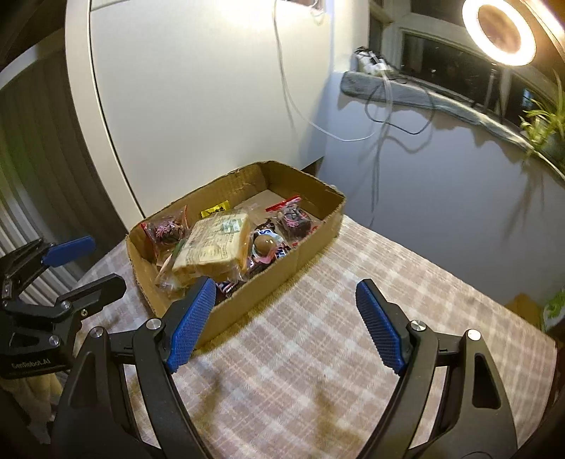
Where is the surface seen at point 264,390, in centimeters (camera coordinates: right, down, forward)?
(-1.9, 16.3, 16.4)

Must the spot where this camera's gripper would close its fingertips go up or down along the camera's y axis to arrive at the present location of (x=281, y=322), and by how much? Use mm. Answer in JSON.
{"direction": "down", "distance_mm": 74}

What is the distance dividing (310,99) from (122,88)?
0.50m

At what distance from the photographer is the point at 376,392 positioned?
0.508ft

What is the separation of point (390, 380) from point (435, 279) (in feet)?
0.52

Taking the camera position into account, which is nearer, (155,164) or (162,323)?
(162,323)

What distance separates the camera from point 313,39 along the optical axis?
436 millimetres

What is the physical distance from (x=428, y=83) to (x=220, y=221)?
1.37 meters

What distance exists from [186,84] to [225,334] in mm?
380

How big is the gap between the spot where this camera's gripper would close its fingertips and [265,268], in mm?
130

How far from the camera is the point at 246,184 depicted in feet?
1.18

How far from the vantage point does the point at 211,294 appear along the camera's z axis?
11.0cm

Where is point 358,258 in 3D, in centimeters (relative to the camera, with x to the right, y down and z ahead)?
(10.3, 4.9, 28.3)

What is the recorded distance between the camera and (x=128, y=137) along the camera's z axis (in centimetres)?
25.6

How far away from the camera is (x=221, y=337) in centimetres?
20.5

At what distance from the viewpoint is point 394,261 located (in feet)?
0.91

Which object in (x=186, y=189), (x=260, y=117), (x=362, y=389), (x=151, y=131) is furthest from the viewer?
(x=260, y=117)

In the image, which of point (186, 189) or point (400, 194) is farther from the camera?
point (400, 194)

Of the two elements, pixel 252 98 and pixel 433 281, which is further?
pixel 252 98

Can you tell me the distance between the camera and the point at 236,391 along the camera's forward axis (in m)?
0.16

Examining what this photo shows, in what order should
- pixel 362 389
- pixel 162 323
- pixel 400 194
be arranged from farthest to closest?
pixel 400 194 → pixel 362 389 → pixel 162 323

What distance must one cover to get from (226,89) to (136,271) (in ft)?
1.16

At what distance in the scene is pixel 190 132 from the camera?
13.66 inches

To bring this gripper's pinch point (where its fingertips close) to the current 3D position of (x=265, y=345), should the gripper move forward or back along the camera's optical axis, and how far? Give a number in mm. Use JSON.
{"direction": "forward", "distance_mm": 73}

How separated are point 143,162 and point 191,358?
30.4 cm

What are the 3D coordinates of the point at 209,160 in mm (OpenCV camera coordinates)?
(-150, -127, 412)

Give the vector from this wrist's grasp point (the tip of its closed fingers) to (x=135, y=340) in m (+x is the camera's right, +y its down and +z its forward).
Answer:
(-0.056, 0.007, -0.072)
